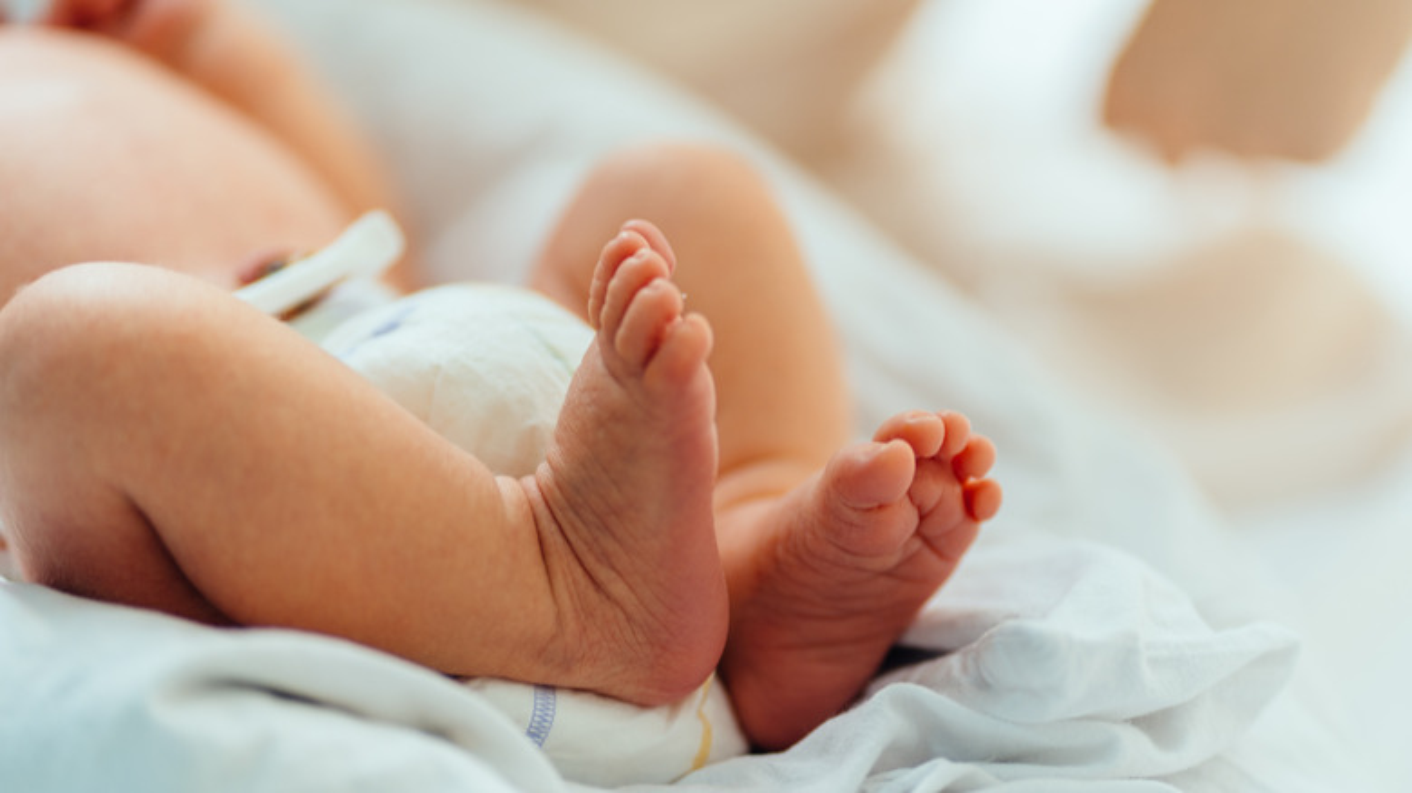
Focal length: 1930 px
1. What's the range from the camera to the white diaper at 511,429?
31.3 centimetres
